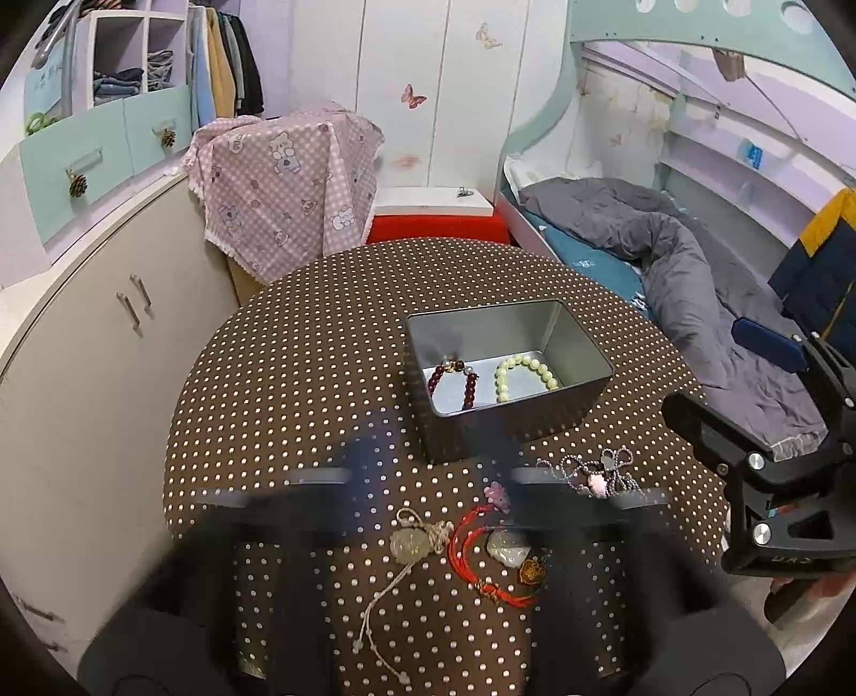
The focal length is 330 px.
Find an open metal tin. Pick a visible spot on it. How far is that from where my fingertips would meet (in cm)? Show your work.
Where the fingertips would meet: at (429, 418), depth ≈ 13.1 cm
Open metal tin: at (484, 314), depth ≈ 26.6 cm
Ahead = object depth - fingertip depth = 26.6 - 13.1 = 13.5 cm
Right of the fingertips ≈ 4.4 cm
Down from the fingertips ≈ -4.9 cm
Straight-line distance = √(ahead² + right² + down²) = √(13.5² + 4.4² + (-4.9)²) = 15.0 cm
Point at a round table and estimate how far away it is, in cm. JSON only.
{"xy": [300, 375], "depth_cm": 28.0}
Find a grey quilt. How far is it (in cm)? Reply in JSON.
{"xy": [668, 257], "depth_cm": 85.8}
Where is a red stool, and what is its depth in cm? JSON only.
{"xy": [433, 228], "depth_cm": 143.4}
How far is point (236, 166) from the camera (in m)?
0.78
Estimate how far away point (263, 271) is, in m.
1.01
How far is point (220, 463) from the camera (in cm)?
20.5
